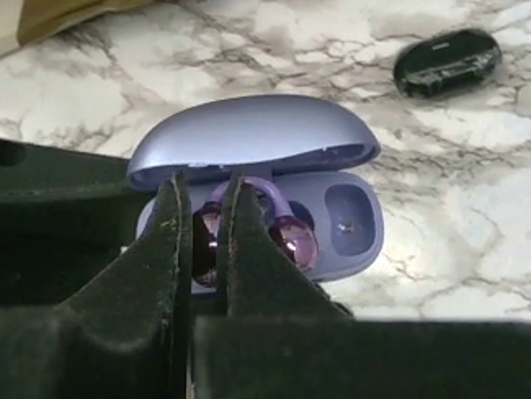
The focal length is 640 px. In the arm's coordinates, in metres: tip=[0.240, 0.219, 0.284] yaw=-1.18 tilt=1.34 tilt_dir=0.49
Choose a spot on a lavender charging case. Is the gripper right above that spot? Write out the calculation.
Lavender charging case: pixel (293, 141)
Where the gripper would land: (402, 335)
Error right in the image ≈ 0.020 m, ignoring height (the point only appears left of the landing spot because of the viewpoint)
Error up in the image ≈ 0.011 m
Image right, in the arm's axes = (cos(yaw), sin(yaw)) = (cos(-1.18), sin(-1.18)) = (0.381, -0.925)
Image up, in the arm's axes = (-sin(yaw), cos(yaw)) = (0.925, 0.381)
Move = error right * image right + error up * image up = 0.020 * (0.381, -0.925) + 0.011 * (0.925, 0.381) = (0.018, -0.014) m
Target = tip + move = (0.240, 0.219) + (0.018, -0.014) = (0.258, 0.205) m
Length of the move = sqrt(0.018^2 + (-0.014)^2) = 0.023 m
Lined up (within 0.02 m)? 0.023 >= 0.02, so no
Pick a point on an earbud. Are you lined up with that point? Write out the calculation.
Earbud: pixel (296, 239)
Where the gripper would land: (402, 335)
Error right in the image ≈ 0.013 m, ignoring height (the point only appears left of the landing spot because of the viewpoint)
Error up in the image ≈ -0.005 m, ignoring height (the point only appears above the landing spot because of the viewpoint)
Image right, in the arm's axes = (cos(yaw), sin(yaw)) = (cos(-1.18), sin(-1.18)) = (0.381, -0.925)
Image up, in the arm's axes = (-sin(yaw), cos(yaw)) = (0.925, 0.381)
Move = error right * image right + error up * image up = 0.013 * (0.381, -0.925) + (-0.005) * (0.925, 0.381) = (0.000, -0.014) m
Target = tip + move = (0.240, 0.219) + (0.000, -0.014) = (0.240, 0.205) m
Length of the move = sqrt(0.000^2 + (-0.014)^2) = 0.014 m
Lined up (within 0.02 m)? 0.014 < 0.02, so yes
